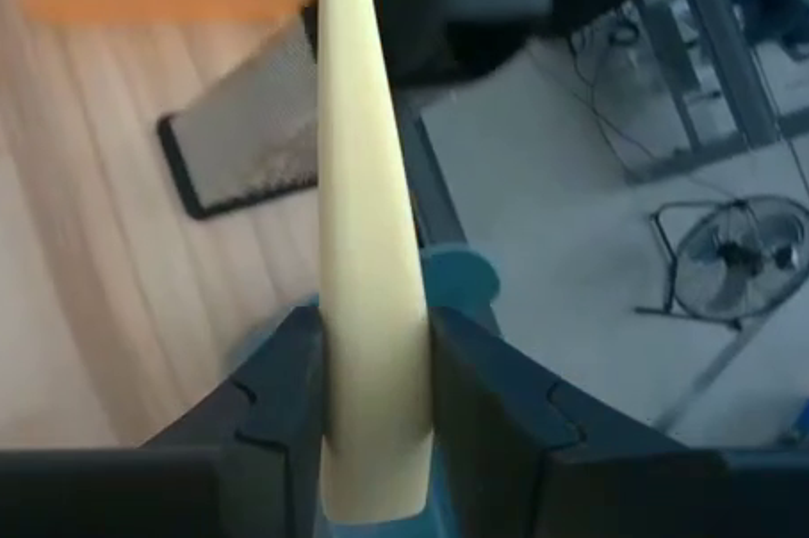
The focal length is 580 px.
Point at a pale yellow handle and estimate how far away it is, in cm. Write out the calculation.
Pixel: (375, 314)
Opposite edges: (321, 239), (413, 238)
Size in pixels = √((413 − 321)² + (239 − 238)²) = 92 px
True size ≈ 1.7 cm
Distance from the camera = focal length × true size ÷ size in pixels = 580 × 1.7 ÷ 92 = 10.7 cm
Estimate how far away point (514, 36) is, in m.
0.286
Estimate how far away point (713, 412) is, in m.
2.602
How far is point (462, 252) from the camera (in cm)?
38.1
